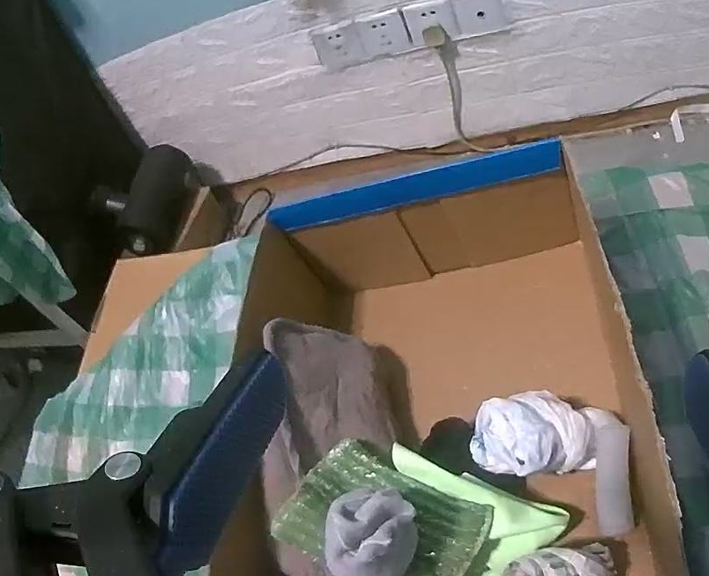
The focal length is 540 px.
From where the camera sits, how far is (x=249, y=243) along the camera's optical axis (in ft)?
1.749

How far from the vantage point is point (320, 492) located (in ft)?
0.965

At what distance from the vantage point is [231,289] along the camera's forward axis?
518 millimetres

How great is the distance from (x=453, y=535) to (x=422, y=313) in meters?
0.194

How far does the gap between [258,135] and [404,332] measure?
79.1cm

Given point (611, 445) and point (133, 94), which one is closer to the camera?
point (611, 445)

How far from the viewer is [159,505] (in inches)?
3.00

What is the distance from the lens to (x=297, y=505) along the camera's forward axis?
0.940ft

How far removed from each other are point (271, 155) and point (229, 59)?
0.244 metres

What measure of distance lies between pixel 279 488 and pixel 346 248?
19.5 cm

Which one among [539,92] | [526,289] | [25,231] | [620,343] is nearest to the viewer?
[620,343]

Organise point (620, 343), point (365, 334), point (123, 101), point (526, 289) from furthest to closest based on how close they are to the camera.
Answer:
point (123, 101) > point (365, 334) > point (526, 289) > point (620, 343)

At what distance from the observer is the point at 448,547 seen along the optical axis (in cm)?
27.0

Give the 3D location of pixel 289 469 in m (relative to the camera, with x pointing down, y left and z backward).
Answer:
(0.107, 0.042, -0.307)

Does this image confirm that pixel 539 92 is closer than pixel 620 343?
No

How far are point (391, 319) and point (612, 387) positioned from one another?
181mm

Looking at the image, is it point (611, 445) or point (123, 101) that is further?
point (123, 101)

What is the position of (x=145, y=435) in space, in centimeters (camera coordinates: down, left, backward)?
(14.2, 20.1, -47.5)

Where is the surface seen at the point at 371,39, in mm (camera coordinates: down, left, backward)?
(-424, -17, -865)

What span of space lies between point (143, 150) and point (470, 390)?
1033 mm

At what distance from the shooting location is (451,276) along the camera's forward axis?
0.434 meters

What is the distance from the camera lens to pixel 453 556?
269 millimetres

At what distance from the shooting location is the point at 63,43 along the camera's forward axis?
90.7 centimetres
